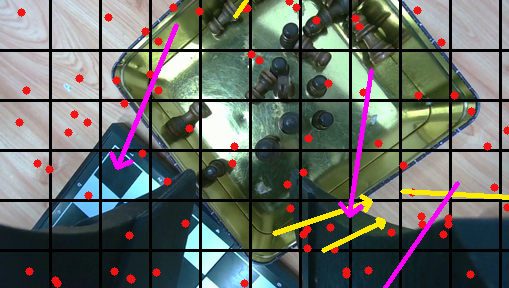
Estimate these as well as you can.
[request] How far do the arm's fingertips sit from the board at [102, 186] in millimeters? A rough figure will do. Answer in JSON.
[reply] {"value_mm": 140}
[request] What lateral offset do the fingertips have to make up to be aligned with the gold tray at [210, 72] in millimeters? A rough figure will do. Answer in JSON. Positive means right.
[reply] {"right_mm": -30}
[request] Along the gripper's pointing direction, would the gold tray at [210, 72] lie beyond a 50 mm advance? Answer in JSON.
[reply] {"value": true}
